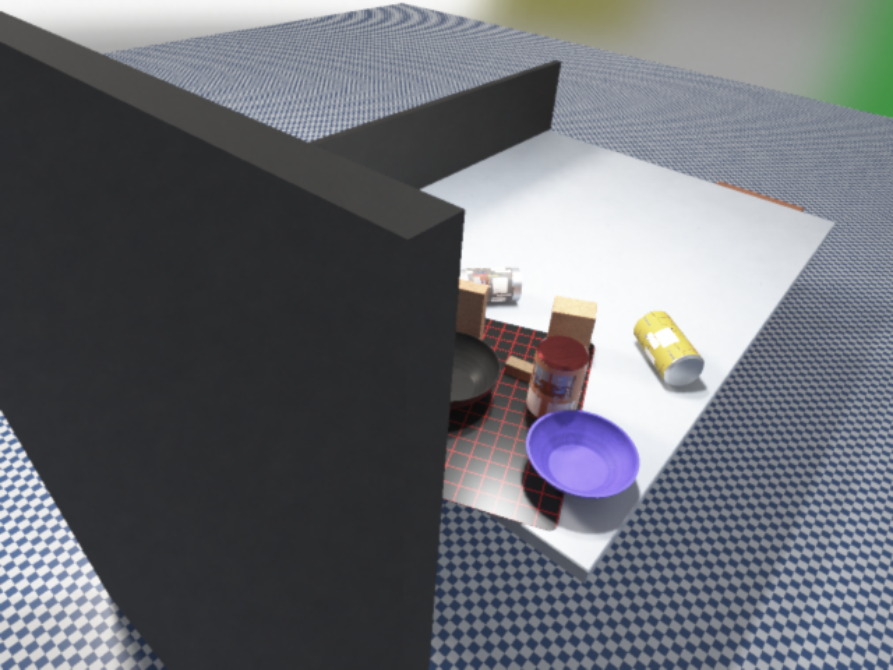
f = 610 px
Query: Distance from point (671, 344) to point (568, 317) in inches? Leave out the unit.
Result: 6.4
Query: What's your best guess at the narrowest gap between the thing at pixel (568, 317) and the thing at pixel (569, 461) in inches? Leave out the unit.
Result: 6.6
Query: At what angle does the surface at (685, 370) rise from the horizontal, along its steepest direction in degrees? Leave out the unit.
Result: 90
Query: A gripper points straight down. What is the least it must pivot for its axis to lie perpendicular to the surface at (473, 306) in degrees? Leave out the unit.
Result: 90
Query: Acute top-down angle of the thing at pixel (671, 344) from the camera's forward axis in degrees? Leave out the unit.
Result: 13
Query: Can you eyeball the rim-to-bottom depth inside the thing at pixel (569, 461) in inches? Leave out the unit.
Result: 1.3
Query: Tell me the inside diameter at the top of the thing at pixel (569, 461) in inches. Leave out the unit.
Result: 5.5
